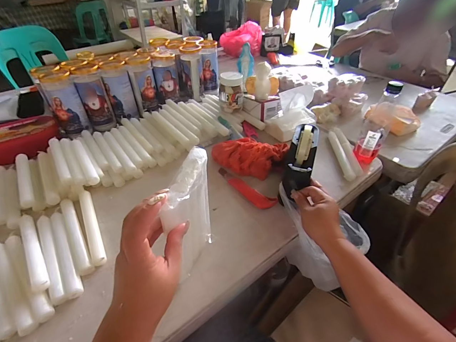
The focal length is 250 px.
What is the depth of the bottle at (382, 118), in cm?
57.4
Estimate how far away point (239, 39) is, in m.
1.246
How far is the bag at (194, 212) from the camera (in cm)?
37.1
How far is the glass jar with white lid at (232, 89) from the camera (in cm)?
73.1
